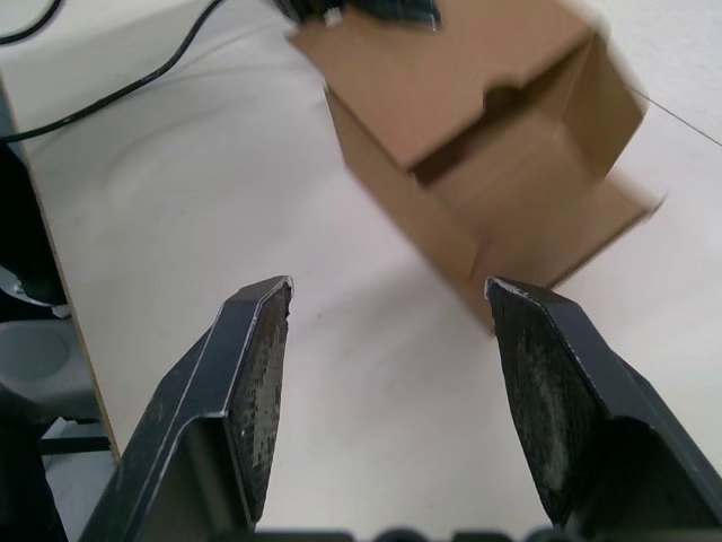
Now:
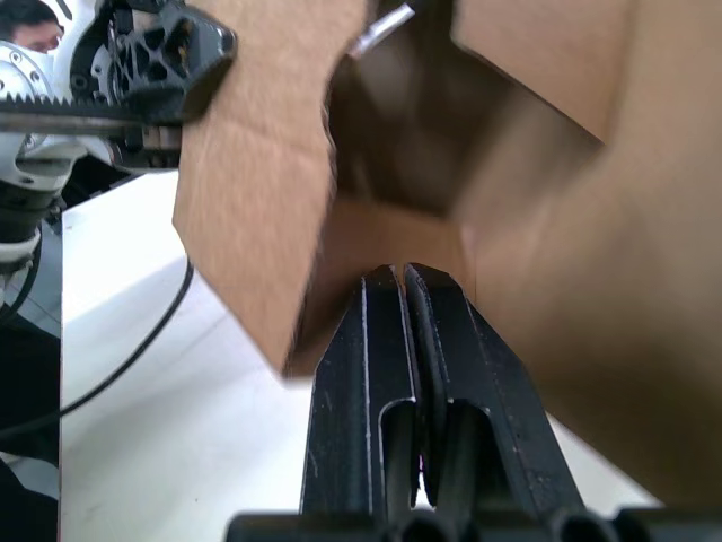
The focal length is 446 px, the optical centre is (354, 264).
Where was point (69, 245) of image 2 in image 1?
out of view
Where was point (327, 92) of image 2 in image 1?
moved
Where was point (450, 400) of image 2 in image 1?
on the gripper
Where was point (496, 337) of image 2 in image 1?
on the gripper
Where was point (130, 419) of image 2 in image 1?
[114, 145]
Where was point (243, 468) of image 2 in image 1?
[233, 184]
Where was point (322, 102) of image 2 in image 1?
moved
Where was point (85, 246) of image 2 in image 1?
out of view
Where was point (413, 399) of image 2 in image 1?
on the gripper
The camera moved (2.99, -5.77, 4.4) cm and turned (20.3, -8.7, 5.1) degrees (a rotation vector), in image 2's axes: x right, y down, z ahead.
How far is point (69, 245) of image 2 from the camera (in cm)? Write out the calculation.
In image 1: out of view, so can't triangulate
Depth by eye ≈ 53.0 cm
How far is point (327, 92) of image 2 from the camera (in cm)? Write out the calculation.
In image 1: it moved, so can't triangulate
Depth by eye ≈ 7.5 cm
